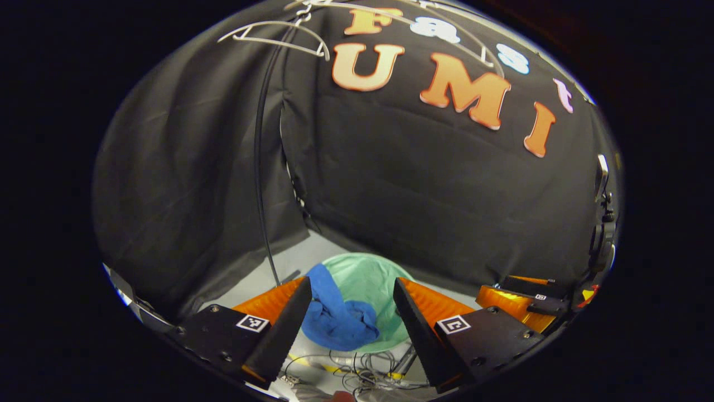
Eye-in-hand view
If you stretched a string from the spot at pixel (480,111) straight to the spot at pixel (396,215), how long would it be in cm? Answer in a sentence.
They're about 65.8 cm apart.
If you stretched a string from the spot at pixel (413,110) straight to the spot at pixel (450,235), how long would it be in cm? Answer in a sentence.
They're about 66.3 cm apart.
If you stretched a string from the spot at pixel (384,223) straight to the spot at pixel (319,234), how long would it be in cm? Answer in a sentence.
They're about 41.5 cm apart.
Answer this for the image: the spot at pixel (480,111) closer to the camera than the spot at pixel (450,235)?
yes
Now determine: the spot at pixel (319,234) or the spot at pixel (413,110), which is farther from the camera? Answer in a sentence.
The spot at pixel (319,234) is farther.
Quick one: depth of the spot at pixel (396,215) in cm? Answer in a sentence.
The camera is 83.1 cm from the spot at pixel (396,215).
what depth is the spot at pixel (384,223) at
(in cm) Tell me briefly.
87.4 cm from the camera.
